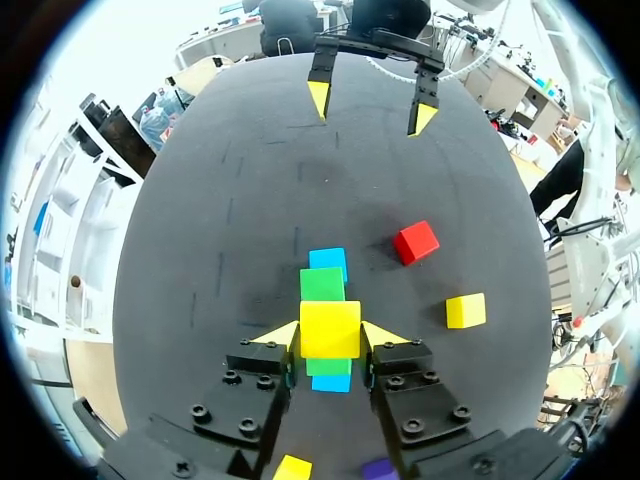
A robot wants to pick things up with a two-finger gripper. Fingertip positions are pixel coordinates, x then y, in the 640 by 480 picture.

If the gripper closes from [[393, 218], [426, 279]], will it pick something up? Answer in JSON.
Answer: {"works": true}

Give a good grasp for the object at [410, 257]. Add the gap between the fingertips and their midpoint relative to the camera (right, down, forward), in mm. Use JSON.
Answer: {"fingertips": [[400, 220], [426, 274]], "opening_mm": 63, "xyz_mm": [86, 2, 203]}

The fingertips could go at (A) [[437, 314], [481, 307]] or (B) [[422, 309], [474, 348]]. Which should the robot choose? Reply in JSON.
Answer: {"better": "A", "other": "slips"}

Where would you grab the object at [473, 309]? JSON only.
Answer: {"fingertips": [[457, 290], [464, 332]]}

